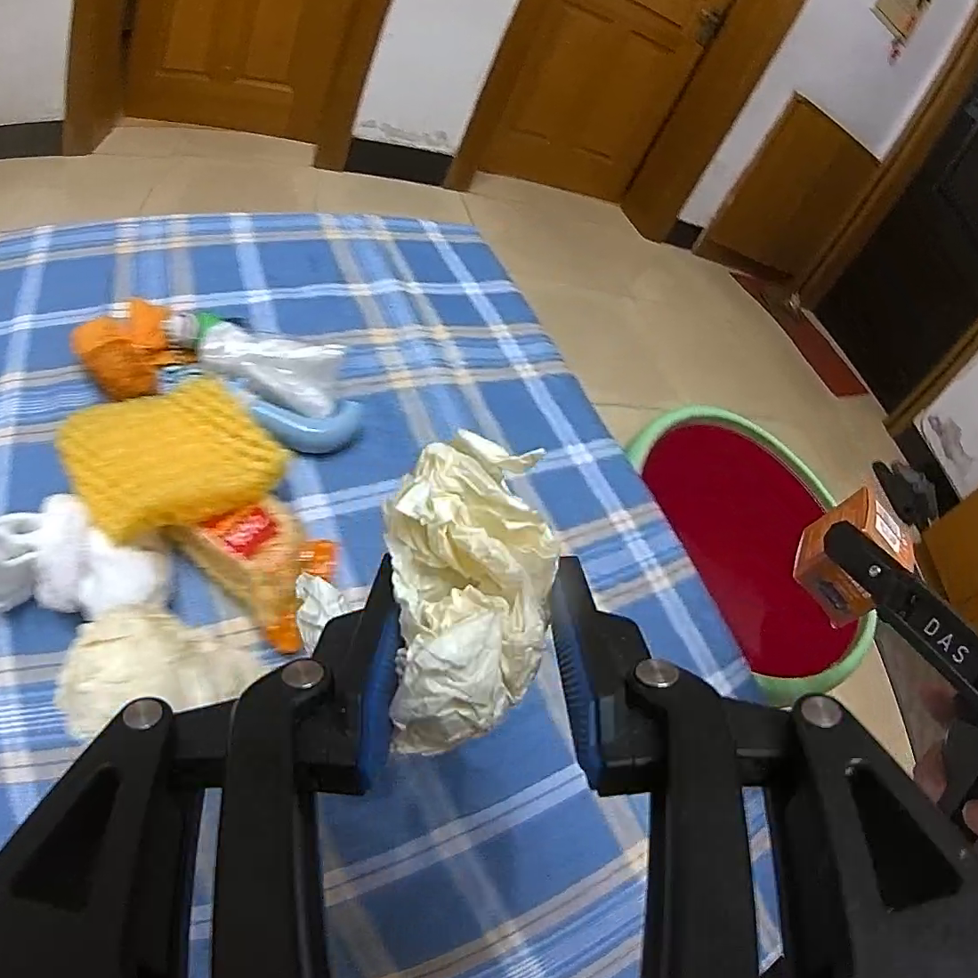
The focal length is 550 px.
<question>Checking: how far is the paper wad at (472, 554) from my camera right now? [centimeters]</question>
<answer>9.8</answer>
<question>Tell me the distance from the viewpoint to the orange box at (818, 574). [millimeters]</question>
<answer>227</answer>
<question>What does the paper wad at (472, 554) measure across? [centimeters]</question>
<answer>3.0</answer>
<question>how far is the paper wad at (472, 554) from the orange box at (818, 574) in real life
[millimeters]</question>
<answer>215</answer>
